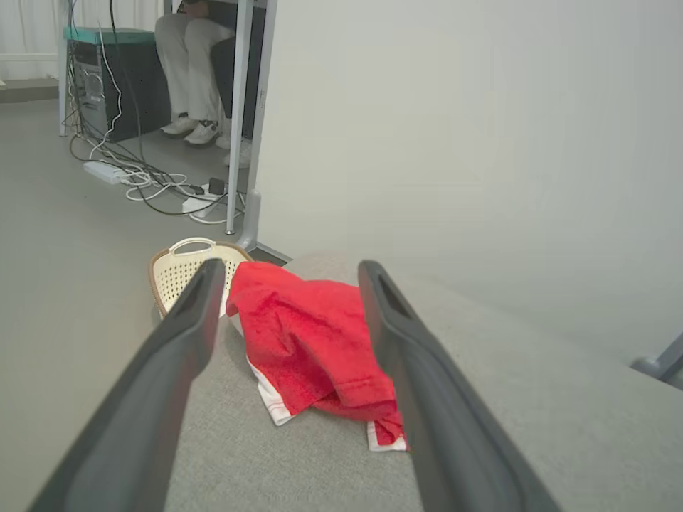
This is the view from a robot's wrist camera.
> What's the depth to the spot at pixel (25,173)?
133.1 cm
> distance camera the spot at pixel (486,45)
63.2 cm
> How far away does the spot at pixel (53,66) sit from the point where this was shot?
220.8 cm
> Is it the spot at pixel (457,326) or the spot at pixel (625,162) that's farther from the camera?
the spot at pixel (625,162)
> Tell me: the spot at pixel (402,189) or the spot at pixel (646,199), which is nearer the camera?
the spot at pixel (646,199)
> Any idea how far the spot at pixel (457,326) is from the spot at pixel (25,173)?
180.6 cm
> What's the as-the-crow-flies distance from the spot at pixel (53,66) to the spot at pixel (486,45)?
300.3 cm
